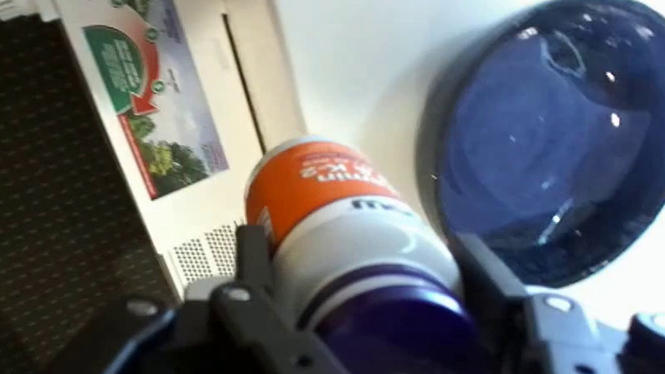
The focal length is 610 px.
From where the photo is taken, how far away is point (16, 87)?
98.8 centimetres

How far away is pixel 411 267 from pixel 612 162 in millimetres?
351

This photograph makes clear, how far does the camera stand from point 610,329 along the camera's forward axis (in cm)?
13.4

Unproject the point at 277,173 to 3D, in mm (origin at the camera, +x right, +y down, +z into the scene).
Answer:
(-17, -4, 187)

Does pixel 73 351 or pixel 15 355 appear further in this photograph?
pixel 15 355

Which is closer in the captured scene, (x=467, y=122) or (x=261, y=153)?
(x=467, y=122)

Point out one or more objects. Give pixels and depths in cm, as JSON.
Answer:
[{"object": "bottle", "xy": [363, 246], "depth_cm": 14.5}]

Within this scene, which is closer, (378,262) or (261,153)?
(378,262)

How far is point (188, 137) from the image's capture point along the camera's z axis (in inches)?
20.49

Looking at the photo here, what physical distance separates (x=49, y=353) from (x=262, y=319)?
1246mm

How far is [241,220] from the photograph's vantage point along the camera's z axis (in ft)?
1.873

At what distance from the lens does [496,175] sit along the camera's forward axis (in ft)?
1.385

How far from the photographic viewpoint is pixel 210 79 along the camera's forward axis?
0.511m

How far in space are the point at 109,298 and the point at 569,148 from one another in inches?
40.07

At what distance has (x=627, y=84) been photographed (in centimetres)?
41.9

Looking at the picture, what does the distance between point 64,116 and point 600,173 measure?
89.1 centimetres

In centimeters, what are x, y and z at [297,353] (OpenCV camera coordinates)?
(-0.6, 2.7, 9.8)

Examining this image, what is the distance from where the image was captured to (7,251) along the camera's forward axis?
106.7cm
